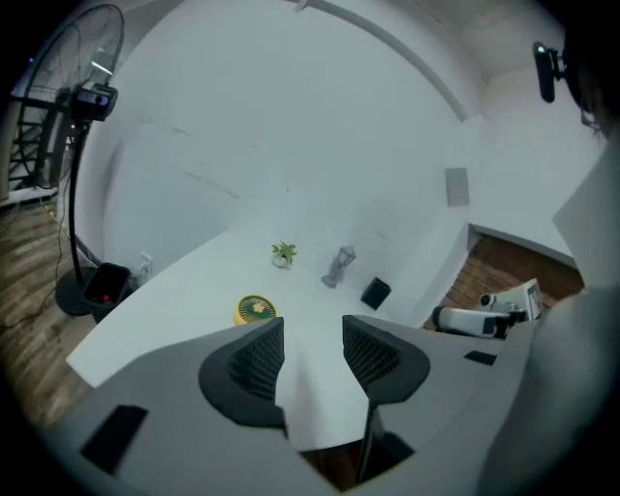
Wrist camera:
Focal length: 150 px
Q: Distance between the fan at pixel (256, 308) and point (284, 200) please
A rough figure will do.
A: Point (284, 200) lies at a distance from the fan at pixel (256, 308) of about 438 millimetres.
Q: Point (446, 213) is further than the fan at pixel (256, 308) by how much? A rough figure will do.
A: The depth offset of point (446, 213) relative to the fan at pixel (256, 308) is 456 millimetres.
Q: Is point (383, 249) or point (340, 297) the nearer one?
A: Looking at point (383, 249) and point (340, 297), the camera sits closer to point (340, 297).
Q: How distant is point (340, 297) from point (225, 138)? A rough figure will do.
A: Straight-line distance, point (225, 138) to point (340, 297): 776 millimetres.
